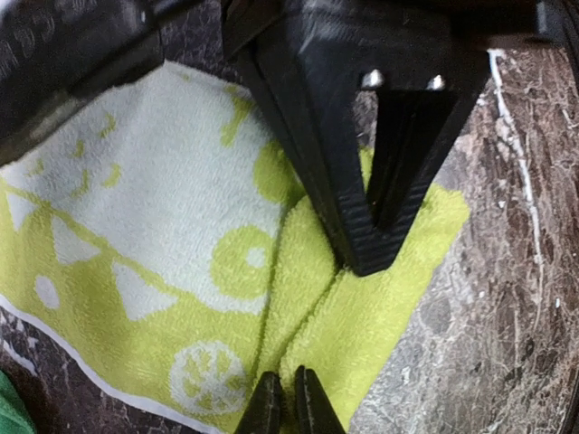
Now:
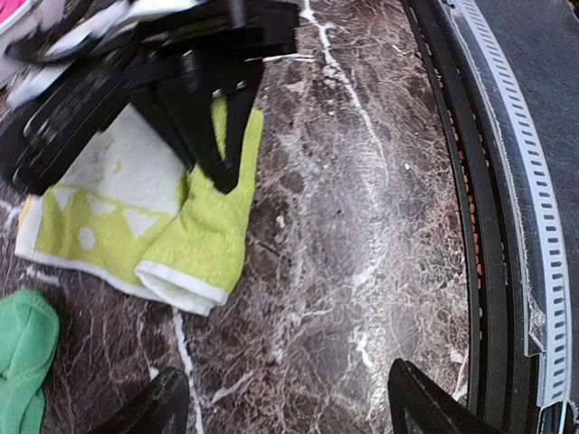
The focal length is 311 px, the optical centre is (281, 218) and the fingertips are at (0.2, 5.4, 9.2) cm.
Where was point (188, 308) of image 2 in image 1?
out of view
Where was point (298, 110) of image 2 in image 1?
[464, 188]
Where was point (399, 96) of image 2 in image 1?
[567, 193]
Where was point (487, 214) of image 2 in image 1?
out of view
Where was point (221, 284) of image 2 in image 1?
out of view
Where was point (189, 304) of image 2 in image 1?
out of view
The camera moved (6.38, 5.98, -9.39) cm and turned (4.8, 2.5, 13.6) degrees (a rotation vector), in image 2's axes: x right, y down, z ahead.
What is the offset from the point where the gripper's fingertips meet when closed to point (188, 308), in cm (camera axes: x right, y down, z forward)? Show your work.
Match in image 1: out of view, so can't triangulate
Depth by eye ~ 15.8 cm
Right of the camera ~ -5.0 cm
Down from the camera ~ 4.9 cm
From the fingertips = (right, down, depth) - fingertips = (-5.0, 4.9, 15.8) - (0.2, 5.4, 9.2) = (-5.2, -0.5, 6.6) cm
Between the fingers? no
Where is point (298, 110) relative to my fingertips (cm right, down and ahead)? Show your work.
Match in image 1: (464, 188)
Lens distortion: too large to triangulate
Depth by eye ~ 22.9 cm
Right of the camera ~ 1.3 cm
Down from the camera ~ -8.2 cm
From the fingertips = (right, down, depth) - fingertips = (1.3, -8.2, 22.9) - (0.2, 5.4, 9.2) = (1.1, -13.6, 13.7) cm
Between the fingers? no
